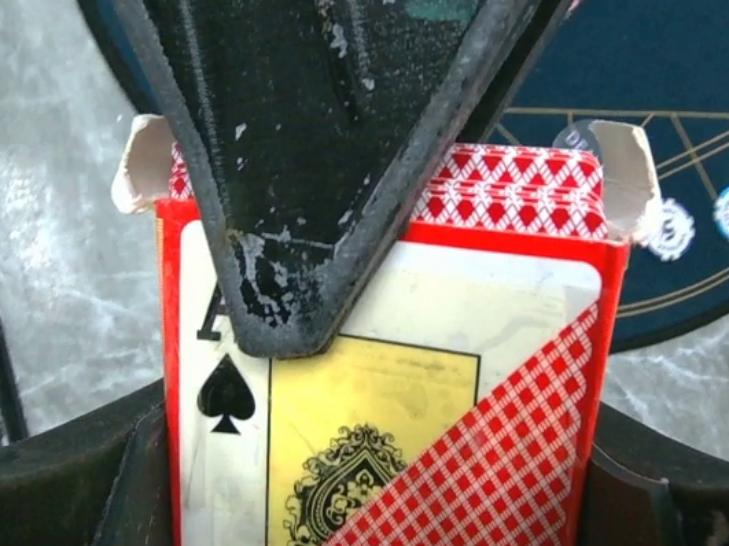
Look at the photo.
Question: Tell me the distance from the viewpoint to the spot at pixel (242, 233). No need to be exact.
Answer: The camera is 8 centimeters from the spot at pixel (242, 233).

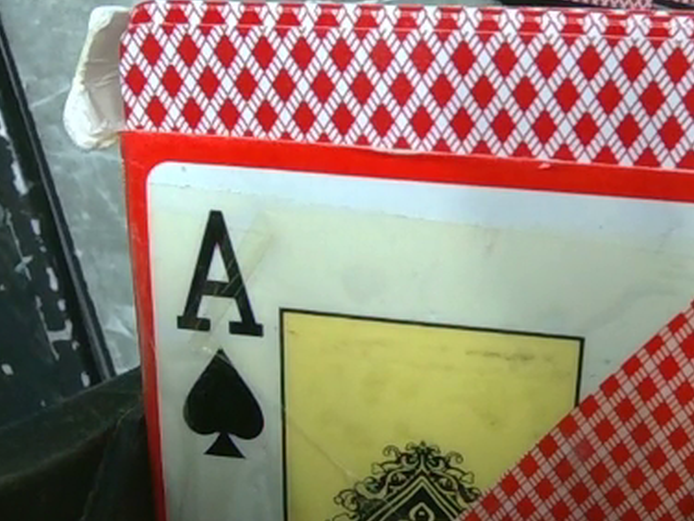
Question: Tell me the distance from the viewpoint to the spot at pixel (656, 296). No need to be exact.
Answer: The camera is 7 centimeters from the spot at pixel (656, 296).

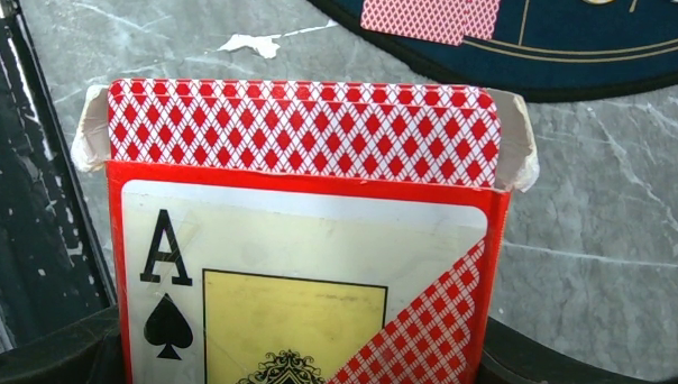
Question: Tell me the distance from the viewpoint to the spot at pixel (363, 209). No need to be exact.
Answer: The camera is 8 centimeters from the spot at pixel (363, 209).

